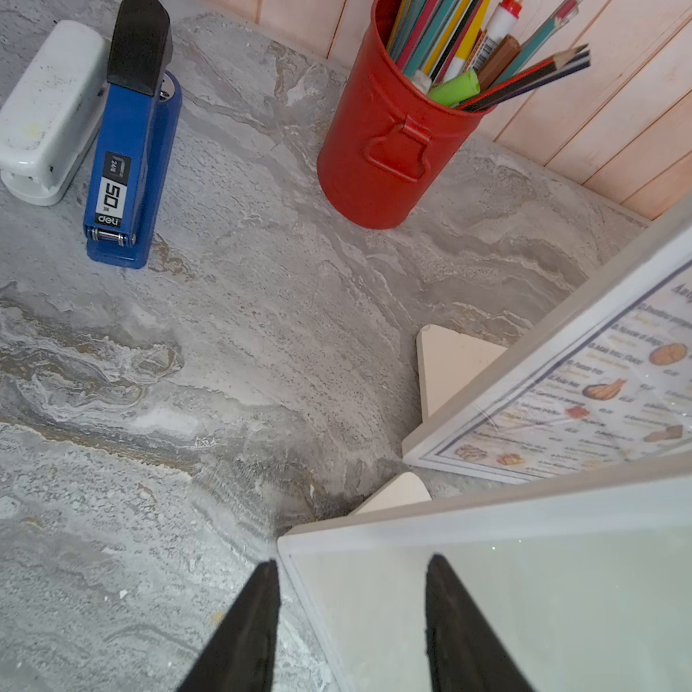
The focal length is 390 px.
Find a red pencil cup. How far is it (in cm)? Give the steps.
Position in the image: (394, 135)
Opposite edges: (345, 87), (444, 164)
Span in pixels = √((444 - 345)² + (164 - 87)²) = 125 px
True span ≈ 8.1 cm
Distance from the camera = focal length · true span / span in pixels = 390 · 8.1 / 125 = 25.3 cm
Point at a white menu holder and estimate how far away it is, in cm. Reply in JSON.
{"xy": [667, 572], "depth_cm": 8.9}
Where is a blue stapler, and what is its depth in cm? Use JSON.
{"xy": [144, 90], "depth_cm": 22.5}
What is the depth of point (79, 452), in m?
0.209
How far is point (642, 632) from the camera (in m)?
0.096
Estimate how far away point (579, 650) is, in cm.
11.0
